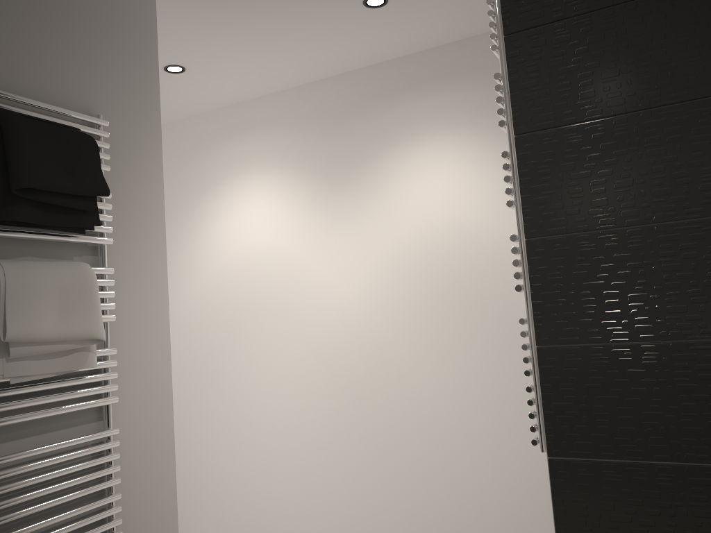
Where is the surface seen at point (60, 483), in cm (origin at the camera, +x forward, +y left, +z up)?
(160, 77, -62)

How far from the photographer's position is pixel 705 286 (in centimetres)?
142

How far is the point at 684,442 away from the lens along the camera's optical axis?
4.66 ft

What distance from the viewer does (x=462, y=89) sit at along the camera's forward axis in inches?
118

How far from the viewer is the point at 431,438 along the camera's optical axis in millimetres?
2958

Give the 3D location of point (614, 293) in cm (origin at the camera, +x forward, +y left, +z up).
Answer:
(151, -64, -12)

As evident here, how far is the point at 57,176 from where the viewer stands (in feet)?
5.21

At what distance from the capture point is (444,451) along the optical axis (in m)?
2.92

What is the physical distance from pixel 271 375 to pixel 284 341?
210mm

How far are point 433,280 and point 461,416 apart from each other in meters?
0.65

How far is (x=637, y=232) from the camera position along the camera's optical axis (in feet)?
4.90

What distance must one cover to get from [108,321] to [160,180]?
21.1 inches

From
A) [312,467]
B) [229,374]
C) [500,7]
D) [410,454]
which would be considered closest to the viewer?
[500,7]

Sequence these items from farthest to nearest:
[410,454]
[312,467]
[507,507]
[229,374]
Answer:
[229,374], [312,467], [410,454], [507,507]

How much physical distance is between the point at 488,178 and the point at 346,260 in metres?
0.85

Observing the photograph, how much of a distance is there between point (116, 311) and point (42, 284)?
326 mm

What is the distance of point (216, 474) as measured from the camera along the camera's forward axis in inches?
140

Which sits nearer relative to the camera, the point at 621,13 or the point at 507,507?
the point at 621,13

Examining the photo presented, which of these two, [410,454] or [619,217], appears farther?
[410,454]

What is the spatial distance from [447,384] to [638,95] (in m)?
1.78

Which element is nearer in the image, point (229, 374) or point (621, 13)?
point (621, 13)

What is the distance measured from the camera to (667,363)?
1.45 meters

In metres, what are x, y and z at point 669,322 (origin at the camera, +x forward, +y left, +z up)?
(1.45, -0.74, -0.18)
